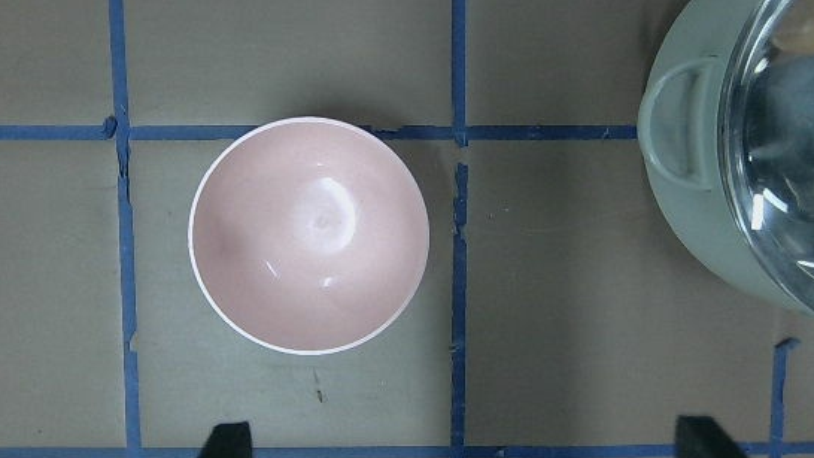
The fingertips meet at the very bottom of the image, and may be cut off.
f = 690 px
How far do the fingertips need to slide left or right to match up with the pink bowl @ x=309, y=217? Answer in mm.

It's 80 mm to the left.

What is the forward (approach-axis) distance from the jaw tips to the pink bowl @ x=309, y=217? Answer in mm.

Still 329 mm.

